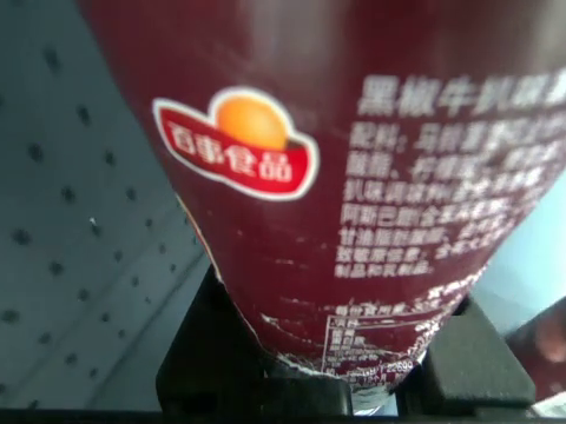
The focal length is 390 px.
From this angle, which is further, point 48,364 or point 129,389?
point 129,389

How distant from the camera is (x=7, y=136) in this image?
0.136 meters

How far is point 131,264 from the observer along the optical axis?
0.707 ft

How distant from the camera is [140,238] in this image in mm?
216

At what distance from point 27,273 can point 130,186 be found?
6.0cm

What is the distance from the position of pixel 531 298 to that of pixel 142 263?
24.5cm

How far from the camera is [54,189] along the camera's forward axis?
6.24 inches

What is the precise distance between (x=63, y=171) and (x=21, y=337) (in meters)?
0.074

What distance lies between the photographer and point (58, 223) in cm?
16.5

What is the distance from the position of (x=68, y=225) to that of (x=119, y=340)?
89mm

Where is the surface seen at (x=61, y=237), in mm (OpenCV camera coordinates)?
(-96, 11, 169)

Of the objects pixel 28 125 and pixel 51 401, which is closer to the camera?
pixel 28 125

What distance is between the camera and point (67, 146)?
0.518 ft

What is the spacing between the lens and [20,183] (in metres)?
0.145

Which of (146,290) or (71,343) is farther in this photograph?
(146,290)

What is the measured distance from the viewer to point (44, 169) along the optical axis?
15.1 cm

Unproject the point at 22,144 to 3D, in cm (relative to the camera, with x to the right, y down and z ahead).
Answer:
(-9.4, -2.5, 14.2)

